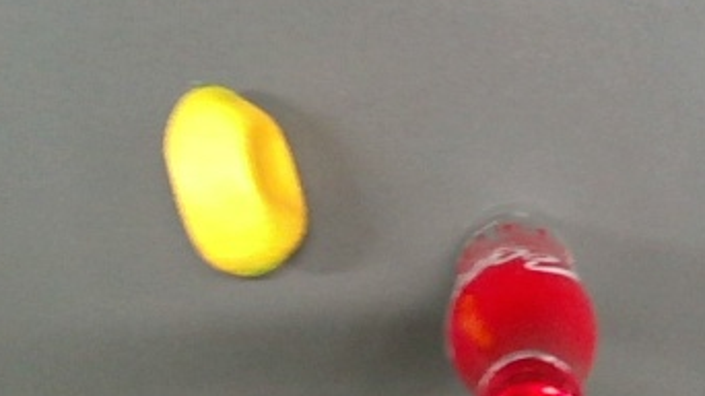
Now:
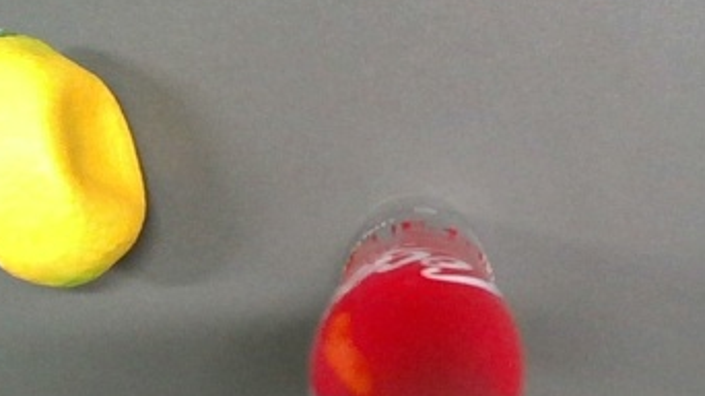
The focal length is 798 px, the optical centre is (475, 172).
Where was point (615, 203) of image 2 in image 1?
[670, 205]
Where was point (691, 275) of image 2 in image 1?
out of view
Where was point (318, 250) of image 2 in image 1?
[435, 245]
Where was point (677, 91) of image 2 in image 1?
out of view
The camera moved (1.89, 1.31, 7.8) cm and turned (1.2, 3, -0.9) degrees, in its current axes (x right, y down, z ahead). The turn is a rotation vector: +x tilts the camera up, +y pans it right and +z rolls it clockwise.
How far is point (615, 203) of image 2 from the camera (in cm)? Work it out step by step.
Same point in image 1: (670, 205)
Lens distortion: small
Corrected for the turn = (670, 205) rotated by (-1.2, -3, 0.9) degrees = (626, 224)
Shift in y = 224 − 203 = 21 px
Pixels from centre = 224 − 172 = 52 px
Depth = (focal length × move down − pixels from centre × move ahead) ÷ shift = (798 × 1.31 − 52 × 7.8) ÷ 21 = (1045.38 − 405.6) ÷ 21 = 639.78 ÷ 21 = 30.5 cm
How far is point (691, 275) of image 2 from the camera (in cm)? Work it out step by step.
Same point in image 1: out of view, so can't triangulate
Depth by eye ≈ 30.4 cm
